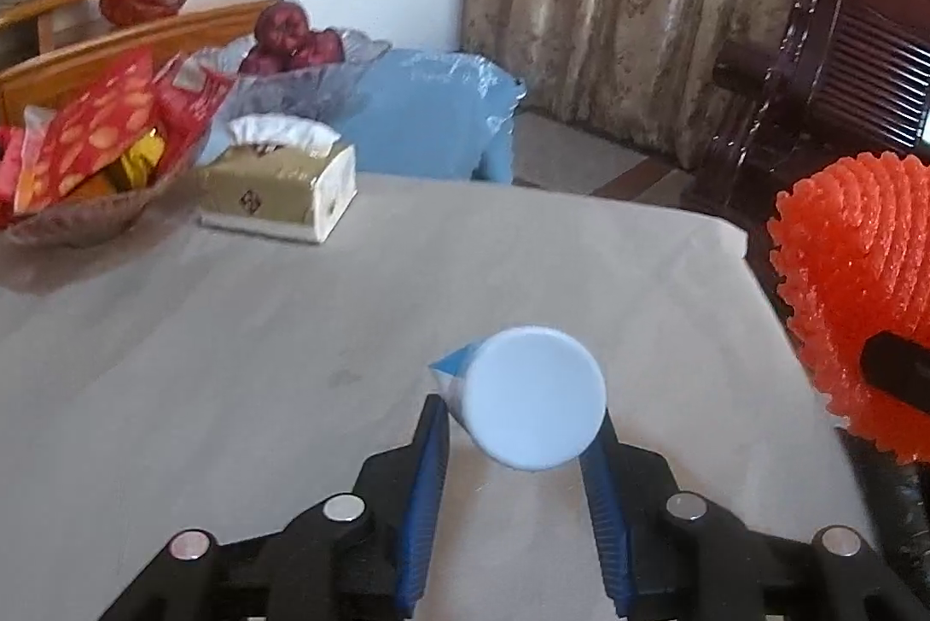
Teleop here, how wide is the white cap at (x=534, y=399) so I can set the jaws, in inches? 1.0
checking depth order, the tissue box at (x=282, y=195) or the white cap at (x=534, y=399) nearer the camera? white cap
